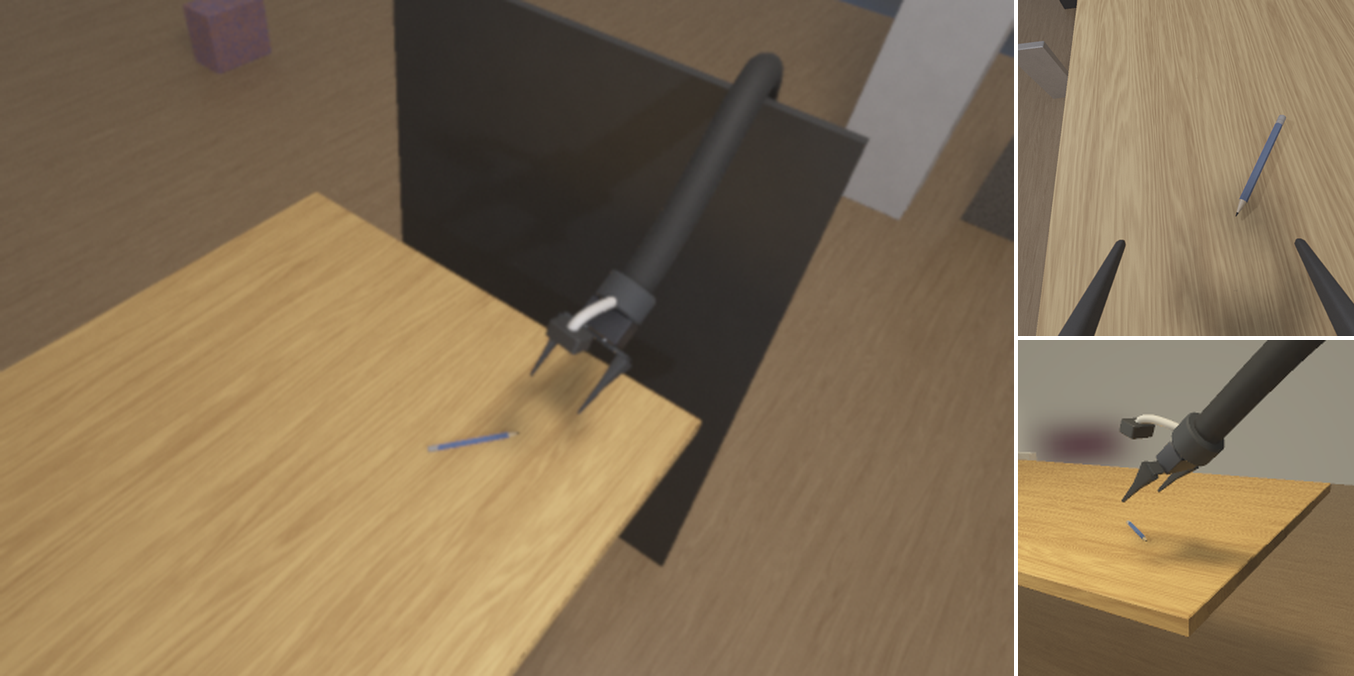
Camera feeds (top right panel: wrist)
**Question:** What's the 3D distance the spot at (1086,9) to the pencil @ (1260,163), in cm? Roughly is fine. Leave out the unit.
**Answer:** 40

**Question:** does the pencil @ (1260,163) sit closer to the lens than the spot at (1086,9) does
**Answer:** Yes.

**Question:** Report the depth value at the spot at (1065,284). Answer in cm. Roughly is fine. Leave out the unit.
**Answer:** 20

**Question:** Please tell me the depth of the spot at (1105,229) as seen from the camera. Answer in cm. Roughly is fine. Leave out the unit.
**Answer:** 21

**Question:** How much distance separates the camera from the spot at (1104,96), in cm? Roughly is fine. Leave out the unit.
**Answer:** 28

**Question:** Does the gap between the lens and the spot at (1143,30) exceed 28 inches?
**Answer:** No.

